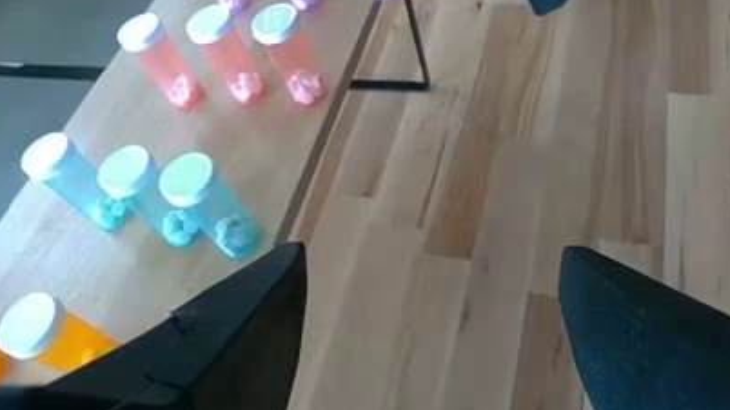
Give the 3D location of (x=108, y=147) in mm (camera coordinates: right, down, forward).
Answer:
(-169, -38, 391)

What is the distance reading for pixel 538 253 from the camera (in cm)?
43.0

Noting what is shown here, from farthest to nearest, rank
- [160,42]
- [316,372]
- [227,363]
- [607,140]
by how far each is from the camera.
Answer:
[607,140] → [316,372] → [160,42] → [227,363]

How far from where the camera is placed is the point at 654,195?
42.7 cm

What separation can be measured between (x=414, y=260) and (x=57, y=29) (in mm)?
2491

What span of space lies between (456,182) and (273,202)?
7.85 inches

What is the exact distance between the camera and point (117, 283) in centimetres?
32.7

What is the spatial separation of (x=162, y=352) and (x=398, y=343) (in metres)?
0.368

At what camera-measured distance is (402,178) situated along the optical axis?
0.499 meters

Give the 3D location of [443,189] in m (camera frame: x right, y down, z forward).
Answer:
(0.065, -0.013, 0.482)

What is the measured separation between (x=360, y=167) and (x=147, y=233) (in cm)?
21.9

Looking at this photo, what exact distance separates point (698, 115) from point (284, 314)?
46.4 centimetres

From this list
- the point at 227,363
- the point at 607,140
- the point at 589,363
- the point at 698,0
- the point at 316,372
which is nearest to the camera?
the point at 227,363

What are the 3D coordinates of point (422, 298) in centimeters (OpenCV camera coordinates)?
(4.2, 6.8, 43.6)

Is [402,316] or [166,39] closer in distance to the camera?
[166,39]

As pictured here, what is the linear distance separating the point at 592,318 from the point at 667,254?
355 millimetres

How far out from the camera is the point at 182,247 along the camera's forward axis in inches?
12.92

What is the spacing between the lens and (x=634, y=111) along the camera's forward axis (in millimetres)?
471

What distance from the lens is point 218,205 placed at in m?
0.286

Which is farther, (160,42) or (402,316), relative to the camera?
(402,316)

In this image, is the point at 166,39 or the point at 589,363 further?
the point at 166,39

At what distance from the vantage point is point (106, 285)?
32.9cm

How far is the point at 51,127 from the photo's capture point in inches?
81.37
